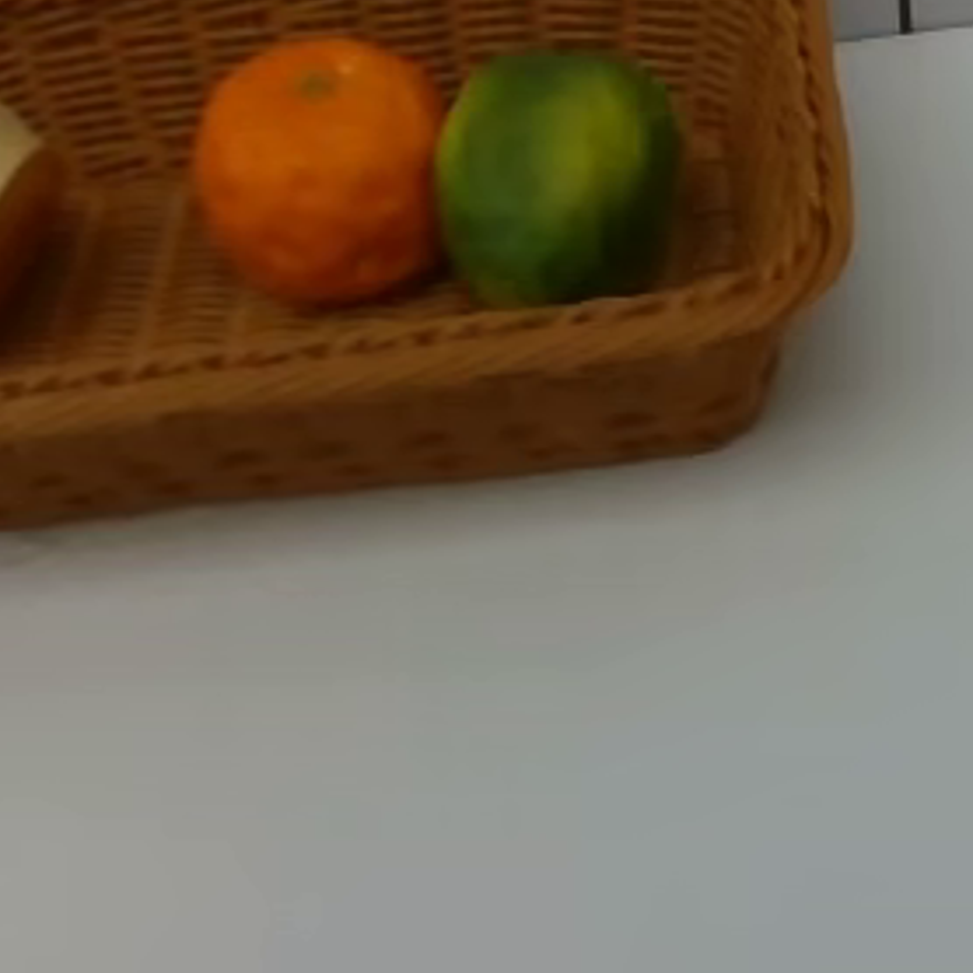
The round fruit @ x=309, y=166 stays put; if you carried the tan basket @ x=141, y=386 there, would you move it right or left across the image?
right

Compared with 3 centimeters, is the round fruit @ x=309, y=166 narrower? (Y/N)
N.

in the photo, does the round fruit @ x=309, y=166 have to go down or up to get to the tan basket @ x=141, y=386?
down

